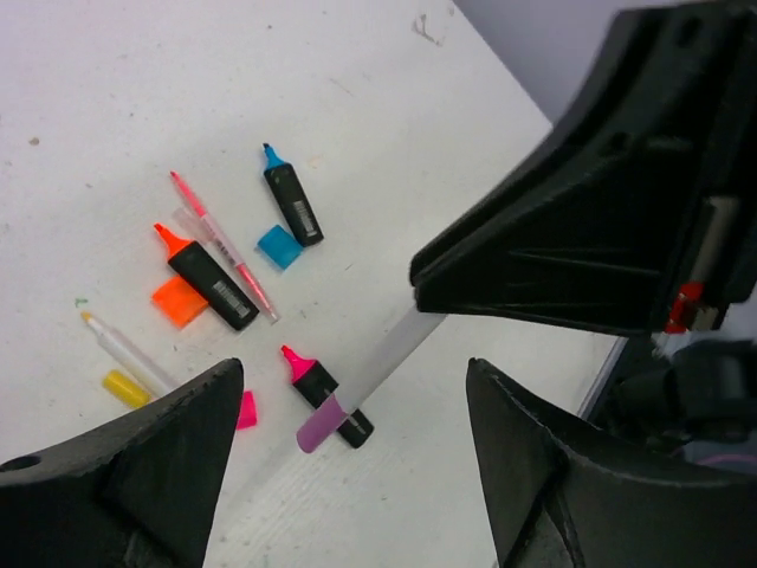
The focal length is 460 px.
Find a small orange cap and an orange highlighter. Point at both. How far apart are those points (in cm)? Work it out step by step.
Small orange cap: at (178, 298), depth ≈ 33.2 cm
Orange highlighter: at (191, 260), depth ≈ 34.0 cm
Difference in the image plane ≈ 2.9 cm
Depth difference = 34.0 − 33.2 = 0.8 cm
Distance = √(difference in the image plane² + depth difference²) = √(2.9² + 0.8²) = 3.0 cm
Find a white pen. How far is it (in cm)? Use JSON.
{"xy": [111, 340], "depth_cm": 30.7}
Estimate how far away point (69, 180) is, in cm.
33.3
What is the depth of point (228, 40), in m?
0.434
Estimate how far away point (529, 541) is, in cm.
9.0
